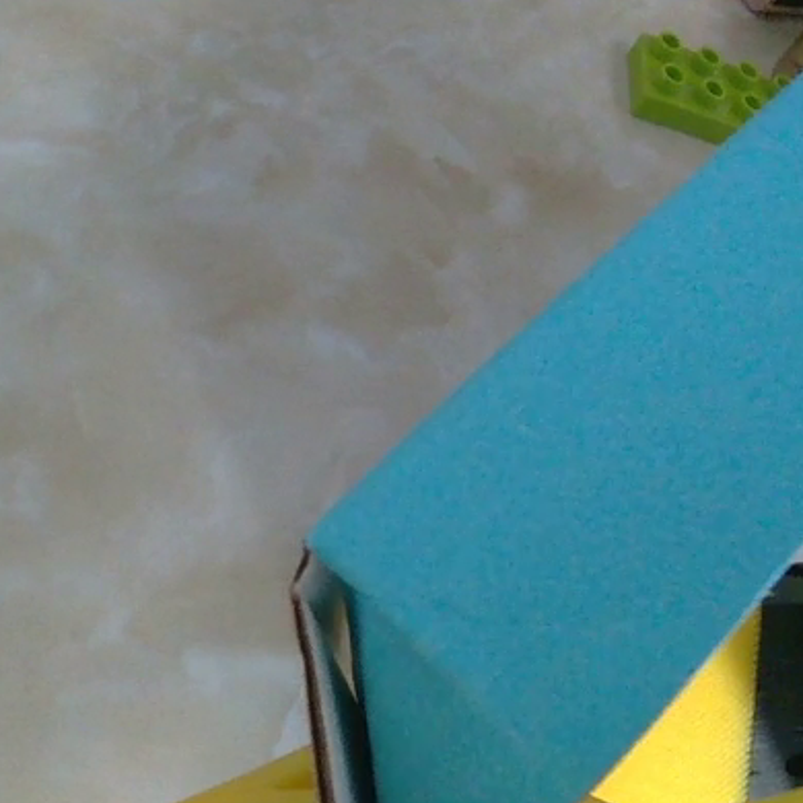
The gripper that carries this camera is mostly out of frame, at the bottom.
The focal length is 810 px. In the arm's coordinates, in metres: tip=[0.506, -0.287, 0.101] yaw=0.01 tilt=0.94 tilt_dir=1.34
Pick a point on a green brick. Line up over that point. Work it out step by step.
Green brick: pixel (696, 81)
Going straight down, the gripper lands at: (392, 782)
Error right in the picture: about 0.131 m
Error up in the picture: about 0.243 m
Picture right, in the arm's axes = (cos(yaw), sin(yaw)) = (cos(0.01), sin(0.01)) = (1.000, 0.010)
Picture up, in the arm's axes = (-sin(yaw), cos(yaw)) = (-0.010, 1.000)
Move = error right * picture right + error up * picture up = 0.131 * (1.000, 0.010) + 0.243 * (-0.010, 1.000) = (0.129, 0.244) m
New position = tip + move = (0.506, -0.287) + (0.129, 0.244) = (0.635, -0.043) m
Length of the move = sqrt(0.129^2 + 0.244^2) = 0.276 m
Lined up before the move (within 0.02 m)? 0.276 >= 0.02, so no
